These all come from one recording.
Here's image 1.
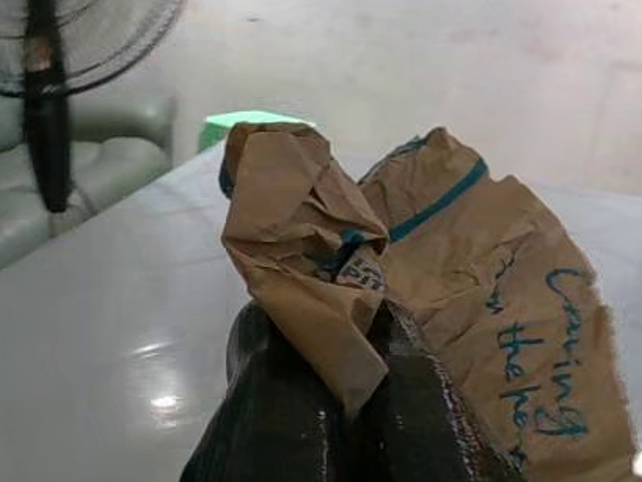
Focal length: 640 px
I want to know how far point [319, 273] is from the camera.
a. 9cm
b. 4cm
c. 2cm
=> a.
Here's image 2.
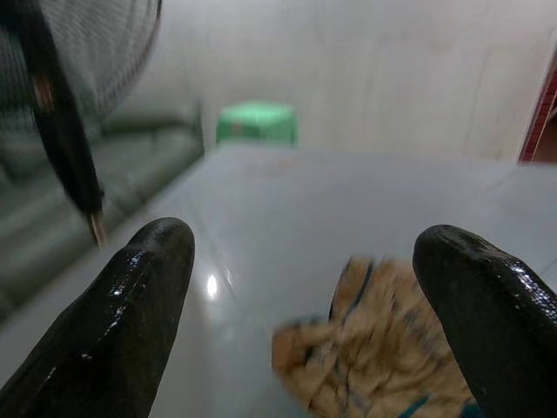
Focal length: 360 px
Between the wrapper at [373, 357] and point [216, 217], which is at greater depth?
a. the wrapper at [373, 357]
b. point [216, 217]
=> b.
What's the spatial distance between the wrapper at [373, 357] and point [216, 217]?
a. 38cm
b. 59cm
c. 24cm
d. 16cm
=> c.
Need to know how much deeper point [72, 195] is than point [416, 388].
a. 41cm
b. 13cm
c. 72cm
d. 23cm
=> a.
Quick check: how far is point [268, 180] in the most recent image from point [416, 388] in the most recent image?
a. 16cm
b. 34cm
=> b.
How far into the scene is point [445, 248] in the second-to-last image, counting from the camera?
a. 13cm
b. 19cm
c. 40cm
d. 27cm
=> a.
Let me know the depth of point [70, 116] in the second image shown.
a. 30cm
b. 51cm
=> b.
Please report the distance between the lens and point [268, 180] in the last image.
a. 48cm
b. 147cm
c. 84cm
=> a.
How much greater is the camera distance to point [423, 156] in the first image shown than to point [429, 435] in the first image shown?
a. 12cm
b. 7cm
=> b.
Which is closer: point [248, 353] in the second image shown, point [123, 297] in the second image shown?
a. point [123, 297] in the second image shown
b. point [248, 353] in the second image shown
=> a.
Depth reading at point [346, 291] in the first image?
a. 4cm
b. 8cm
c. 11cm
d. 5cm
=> b.
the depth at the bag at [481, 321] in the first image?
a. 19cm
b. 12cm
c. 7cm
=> b.
